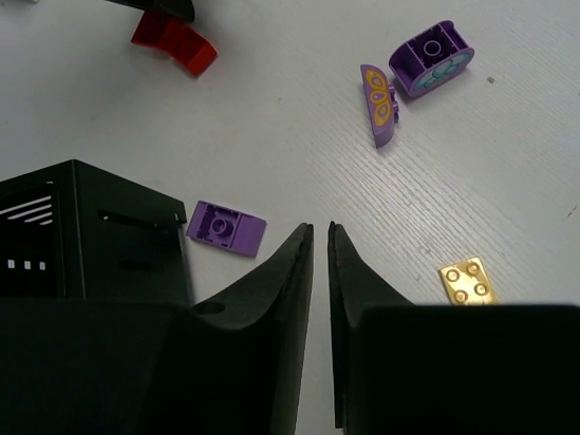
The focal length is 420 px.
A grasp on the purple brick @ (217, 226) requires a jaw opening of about 3 centimeters.
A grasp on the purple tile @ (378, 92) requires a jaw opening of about 2 centimeters.
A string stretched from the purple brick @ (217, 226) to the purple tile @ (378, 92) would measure 17 centimeters.
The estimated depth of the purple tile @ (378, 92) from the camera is 33 centimeters.
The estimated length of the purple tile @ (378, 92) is 6 centimeters.
